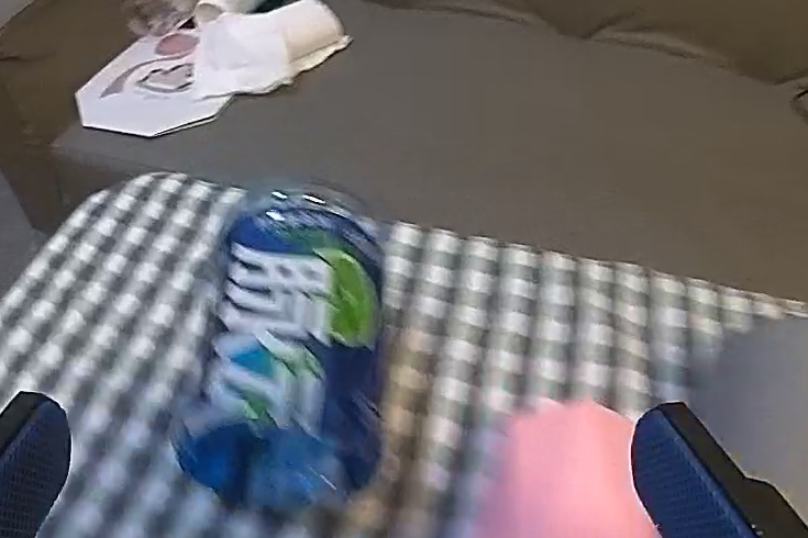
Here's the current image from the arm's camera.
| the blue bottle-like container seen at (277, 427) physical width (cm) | 5.6 |
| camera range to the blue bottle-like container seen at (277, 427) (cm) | 18.4 |
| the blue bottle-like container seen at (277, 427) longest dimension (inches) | 4.7 |
